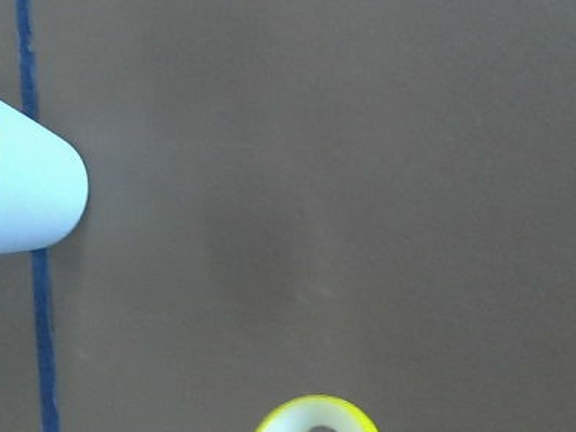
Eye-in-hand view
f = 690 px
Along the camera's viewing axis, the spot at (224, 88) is 0.32 meters out.
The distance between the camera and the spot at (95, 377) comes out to 0.33 meters.
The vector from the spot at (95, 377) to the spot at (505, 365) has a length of 0.18 meters.
